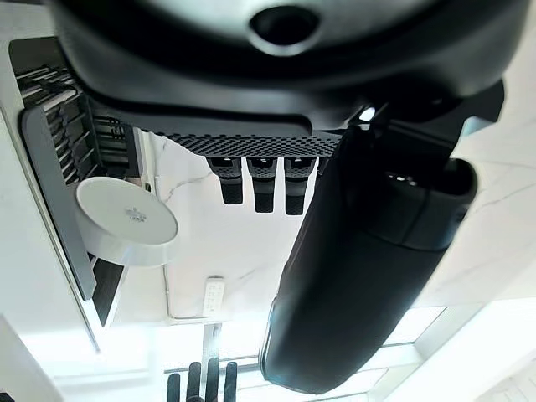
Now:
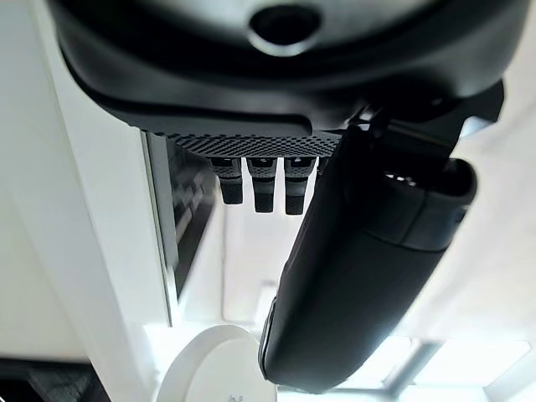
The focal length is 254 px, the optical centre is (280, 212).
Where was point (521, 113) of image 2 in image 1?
hidden
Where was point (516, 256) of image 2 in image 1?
hidden
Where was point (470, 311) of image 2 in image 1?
hidden
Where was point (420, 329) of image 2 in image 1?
hidden
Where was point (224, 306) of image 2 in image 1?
[171, 304]
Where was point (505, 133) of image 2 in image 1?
hidden
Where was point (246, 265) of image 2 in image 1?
[189, 263]
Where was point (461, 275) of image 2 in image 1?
hidden
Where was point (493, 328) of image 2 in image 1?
hidden
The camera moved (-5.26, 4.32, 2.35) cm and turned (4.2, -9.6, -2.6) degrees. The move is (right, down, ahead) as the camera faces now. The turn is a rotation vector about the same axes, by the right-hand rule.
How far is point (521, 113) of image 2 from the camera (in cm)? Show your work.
Same point in image 1: hidden, so can't triangulate
Depth by eye ~ 60.5 cm
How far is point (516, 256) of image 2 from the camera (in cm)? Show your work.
Same point in image 1: hidden, so can't triangulate
Depth by eye ~ 85.6 cm
